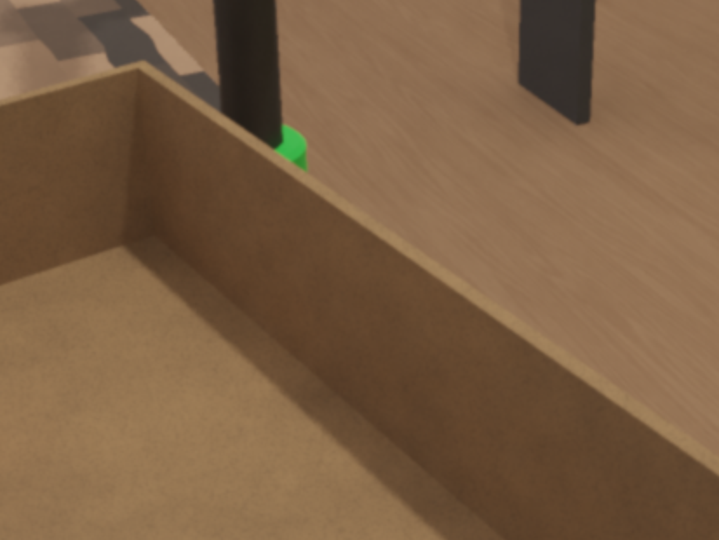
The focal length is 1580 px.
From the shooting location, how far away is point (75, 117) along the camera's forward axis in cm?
94.2

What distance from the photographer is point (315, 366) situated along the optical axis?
34.15 inches

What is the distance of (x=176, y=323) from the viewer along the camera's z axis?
920 millimetres

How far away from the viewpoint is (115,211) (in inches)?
38.84

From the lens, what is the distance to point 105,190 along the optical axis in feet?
3.201

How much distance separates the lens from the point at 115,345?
35.47 inches

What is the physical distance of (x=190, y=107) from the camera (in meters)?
0.904

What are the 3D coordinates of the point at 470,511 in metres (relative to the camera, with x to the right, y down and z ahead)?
(0.053, 0.115, 0.770)

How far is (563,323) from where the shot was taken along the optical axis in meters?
2.563

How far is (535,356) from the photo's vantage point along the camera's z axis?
26.85 inches
